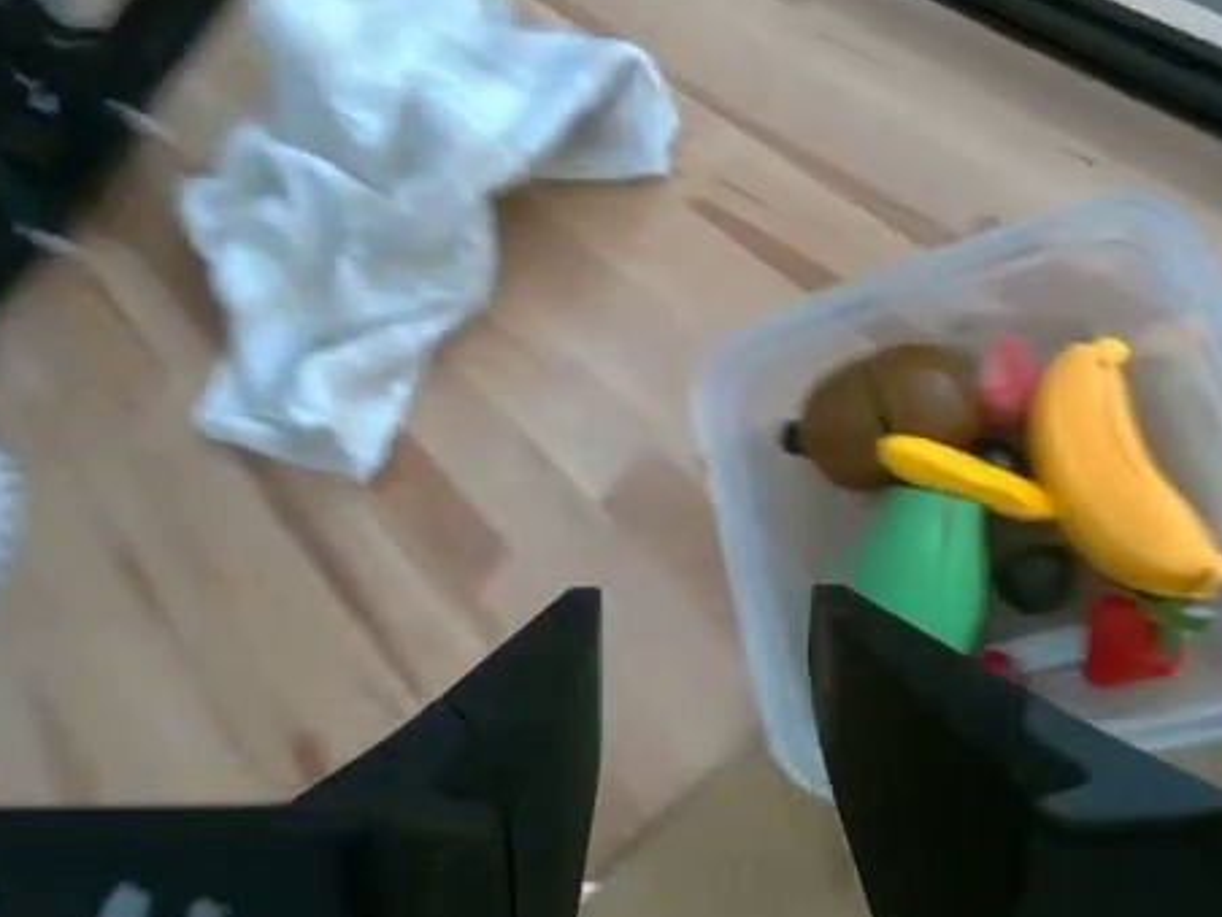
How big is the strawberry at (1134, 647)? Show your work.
True span ≈ 2.7 cm
Opposite edges: (1134, 601), (1134, 680)
Apparent span = 680 - 601 = 79 px
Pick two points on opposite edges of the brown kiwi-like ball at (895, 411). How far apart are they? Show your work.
True span ≈ 6.8 cm
Opposite edges: (806, 456), (975, 371)
Apparent span = √((975 - 806)² + (456 - 371)²) = 189 px
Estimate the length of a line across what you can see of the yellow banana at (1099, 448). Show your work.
True span ≈ 9.0 cm
Opposite edges: (1055, 360), (1174, 597)
Apparent span = √((1174 - 1055)² + (597 - 360)²) = 265 px
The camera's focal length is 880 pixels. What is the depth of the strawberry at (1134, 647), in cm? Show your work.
Depth = focal length × true span / apparent span = 880 × 2.7 / 79 = 30.1 cm
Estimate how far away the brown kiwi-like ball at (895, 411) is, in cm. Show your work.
Depth = focal length × true span / apparent span = 880 × 6.8 / 189 = 31.7 cm
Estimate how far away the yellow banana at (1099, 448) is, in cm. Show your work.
Depth = focal length × true span / apparent span = 880 × 9.0 / 265 = 29.9 cm
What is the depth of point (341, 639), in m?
0.455
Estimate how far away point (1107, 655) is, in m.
0.303
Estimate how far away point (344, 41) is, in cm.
48.3
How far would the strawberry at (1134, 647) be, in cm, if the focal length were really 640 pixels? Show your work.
Depth = focal length × true span / apparent span = 640 × 2.7 / 79 = 21.9 cm
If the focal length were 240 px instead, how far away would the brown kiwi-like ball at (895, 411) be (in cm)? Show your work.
Depth = focal length × true span / apparent span = 240 × 6.8 / 189 = 8.6 cm
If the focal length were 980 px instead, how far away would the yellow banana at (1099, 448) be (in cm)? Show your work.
Depth = focal length × true span / apparent span = 980 × 9.0 / 265 = 33.3 cm
